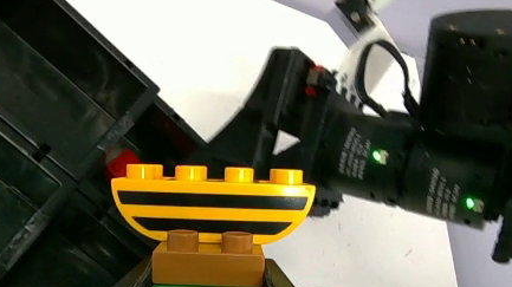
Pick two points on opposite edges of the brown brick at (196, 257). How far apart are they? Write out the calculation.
Real size ≈ 3.0 cm
Edges: (153, 256), (264, 260)
Size in pixels = √((264 - 153)² + (260 - 256)²) = 111 px
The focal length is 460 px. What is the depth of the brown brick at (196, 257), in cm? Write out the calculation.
Distance from the camera = focal length × real size / size in pixels = 460 × 3.0 / 111 = 12.4 cm
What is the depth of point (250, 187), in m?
0.14
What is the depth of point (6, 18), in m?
0.42
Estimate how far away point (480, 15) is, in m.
0.22
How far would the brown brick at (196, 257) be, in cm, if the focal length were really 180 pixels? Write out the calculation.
Distance from the camera = focal length × real size / size in pixels = 180 × 3.0 / 111 = 4.9 cm
